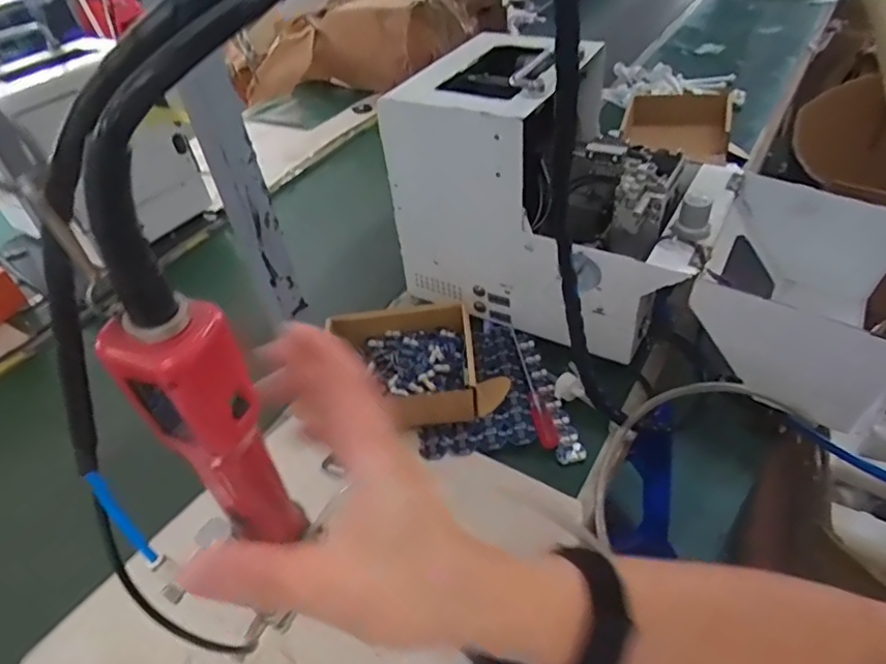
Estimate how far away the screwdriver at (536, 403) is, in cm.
63.9
